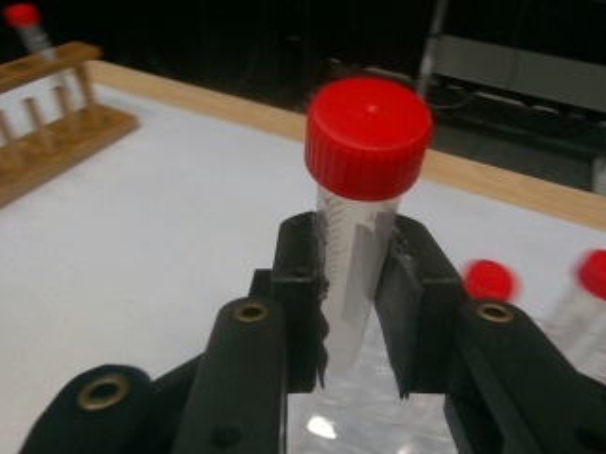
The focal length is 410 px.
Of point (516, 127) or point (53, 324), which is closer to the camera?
point (53, 324)

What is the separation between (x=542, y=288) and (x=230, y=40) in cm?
148.0

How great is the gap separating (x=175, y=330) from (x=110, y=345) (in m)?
0.041

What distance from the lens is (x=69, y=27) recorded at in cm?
131.9

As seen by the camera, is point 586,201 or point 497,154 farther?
point 497,154

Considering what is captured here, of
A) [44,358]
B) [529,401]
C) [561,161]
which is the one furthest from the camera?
[561,161]

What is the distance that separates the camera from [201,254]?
335mm

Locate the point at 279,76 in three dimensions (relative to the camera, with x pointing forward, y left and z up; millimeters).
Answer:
(1651, 95, 605)

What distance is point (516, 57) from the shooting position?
1.472 meters

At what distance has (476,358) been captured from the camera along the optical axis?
63 mm

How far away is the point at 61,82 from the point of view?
412mm

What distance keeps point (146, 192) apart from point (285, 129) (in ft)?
0.683

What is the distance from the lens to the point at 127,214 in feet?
1.204

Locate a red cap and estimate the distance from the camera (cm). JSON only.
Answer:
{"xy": [368, 137], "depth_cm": 5.5}

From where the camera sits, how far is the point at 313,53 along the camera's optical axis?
175.5 cm

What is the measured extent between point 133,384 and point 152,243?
0.302 metres

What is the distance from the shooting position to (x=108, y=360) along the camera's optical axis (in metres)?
0.263

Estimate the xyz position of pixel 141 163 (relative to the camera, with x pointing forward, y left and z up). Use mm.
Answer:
(425, 166, 65)
